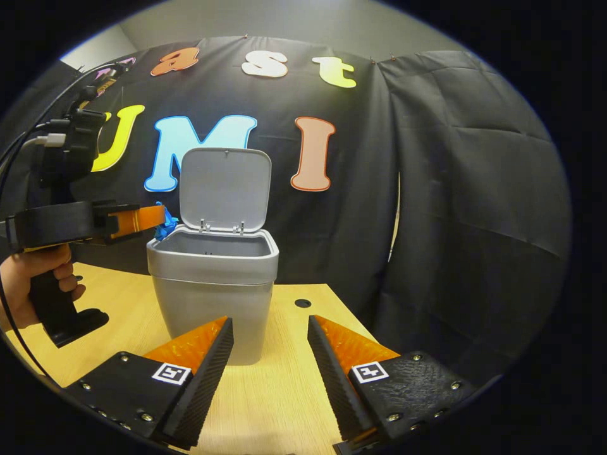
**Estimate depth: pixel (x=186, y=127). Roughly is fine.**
Approx. 48 centimeters.

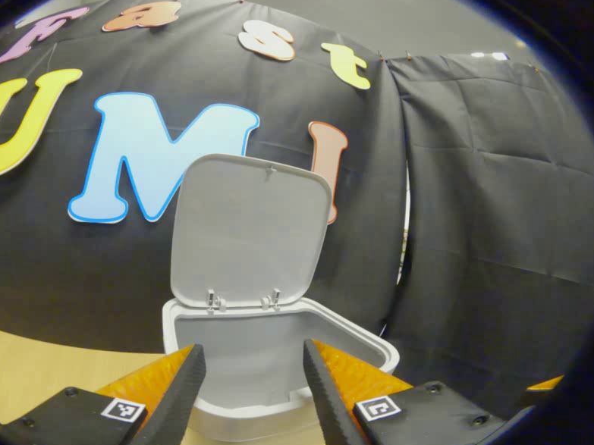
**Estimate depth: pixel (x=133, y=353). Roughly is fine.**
Approx. 41 centimeters.

